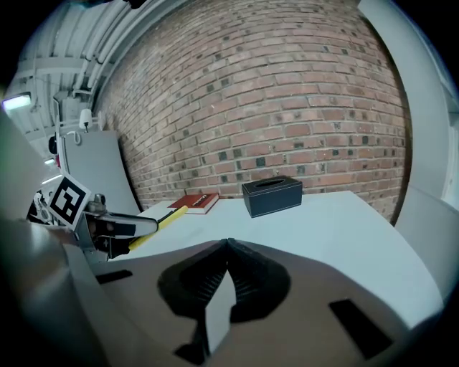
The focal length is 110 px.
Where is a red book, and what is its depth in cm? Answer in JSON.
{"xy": [194, 203], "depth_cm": 50.8}
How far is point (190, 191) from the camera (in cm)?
64.4
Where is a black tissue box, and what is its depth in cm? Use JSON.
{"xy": [272, 196], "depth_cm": 33.9}
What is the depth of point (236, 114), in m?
0.43
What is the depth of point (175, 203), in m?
0.55
